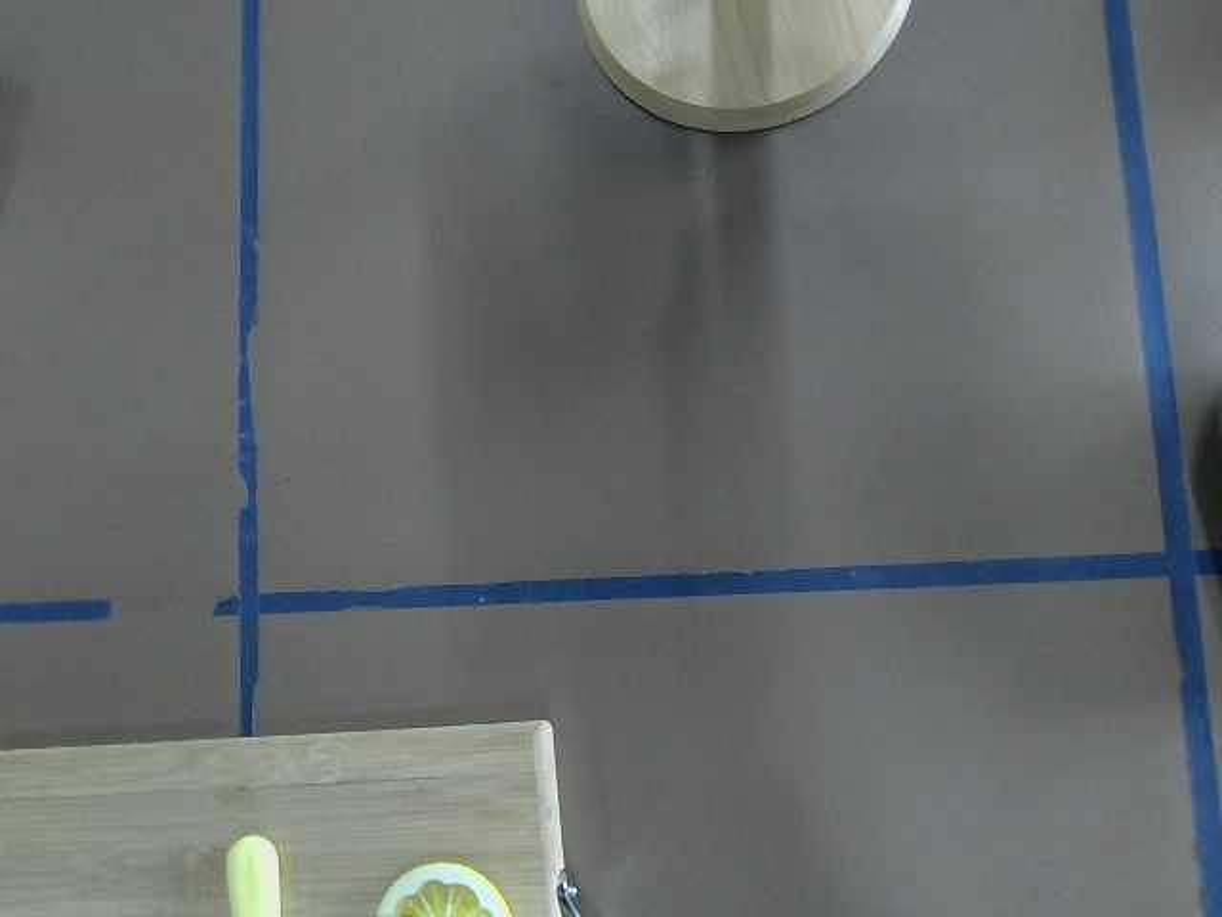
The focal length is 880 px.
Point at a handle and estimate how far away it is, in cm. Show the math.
Pixel: (252, 864)
Opposite edges: (228, 875), (277, 875)
Apparent span = 277 - 228 = 49 px
Actual span ≈ 2.1 cm
Distance = focal length * actual span / apparent span = 880 * 2.1 / 49 = 37.7 cm
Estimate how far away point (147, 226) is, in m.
0.445
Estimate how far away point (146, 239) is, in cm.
44.4
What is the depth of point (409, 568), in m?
0.406
